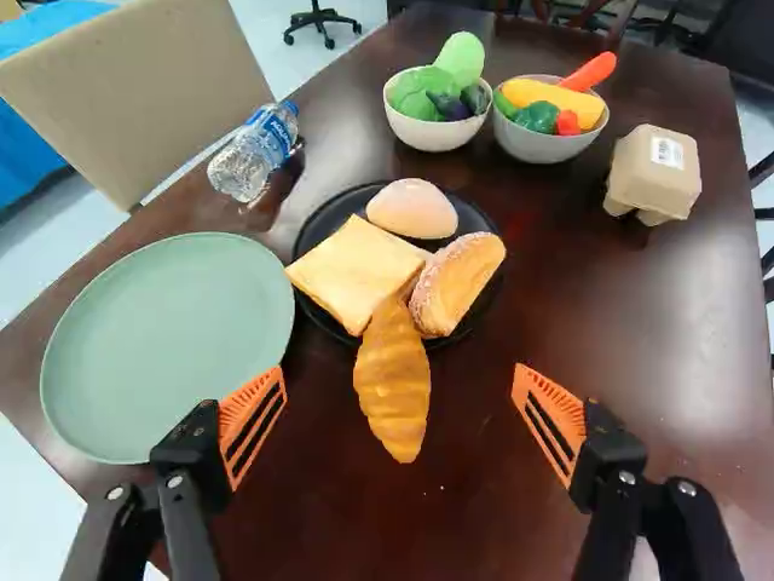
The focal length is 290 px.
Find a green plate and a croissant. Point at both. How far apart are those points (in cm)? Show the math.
Green plate: pixel (165, 338), depth ≈ 31.1 cm
Croissant: pixel (393, 380), depth ≈ 23.7 cm
Difference in the image plane ≈ 24.9 cm
Depth difference = 31.1 − 23.7 = 7.4 cm
Straight-line distance = √(difference in the image plane² + depth difference²) = √(24.9² + 7.4²) = 26.0 cm
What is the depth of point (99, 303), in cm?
32.6
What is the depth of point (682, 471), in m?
0.247
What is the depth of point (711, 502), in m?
0.091
